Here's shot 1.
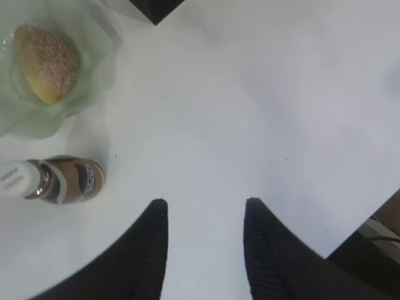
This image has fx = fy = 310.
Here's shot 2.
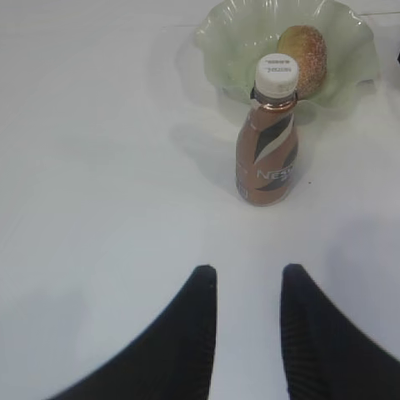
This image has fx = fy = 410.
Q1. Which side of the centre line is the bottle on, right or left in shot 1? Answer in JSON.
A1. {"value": "left"}

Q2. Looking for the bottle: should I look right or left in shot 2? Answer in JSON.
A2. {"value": "right"}

